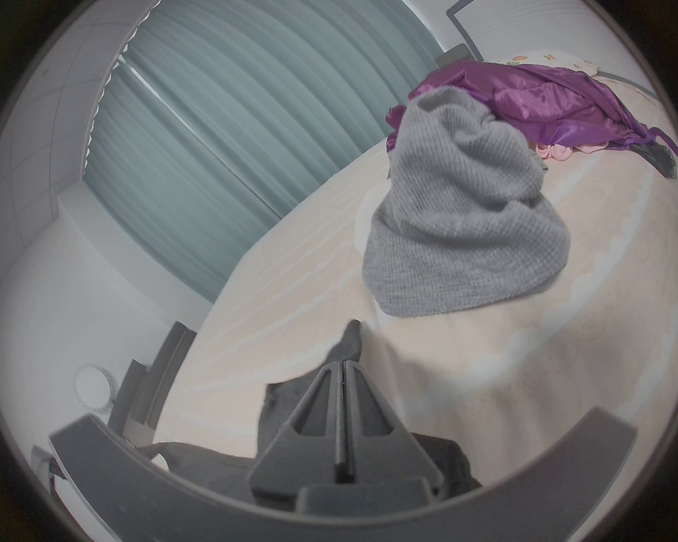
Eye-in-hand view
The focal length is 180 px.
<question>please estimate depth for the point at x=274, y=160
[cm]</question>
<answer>112.7</answer>
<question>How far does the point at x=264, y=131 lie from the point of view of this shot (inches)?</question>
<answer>39.1</answer>
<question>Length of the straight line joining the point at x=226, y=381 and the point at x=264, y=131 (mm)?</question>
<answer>1378</answer>
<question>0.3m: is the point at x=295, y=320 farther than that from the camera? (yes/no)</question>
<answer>No.</answer>
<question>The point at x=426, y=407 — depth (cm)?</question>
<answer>8.9</answer>
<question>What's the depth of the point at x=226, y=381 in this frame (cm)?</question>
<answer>26.7</answer>
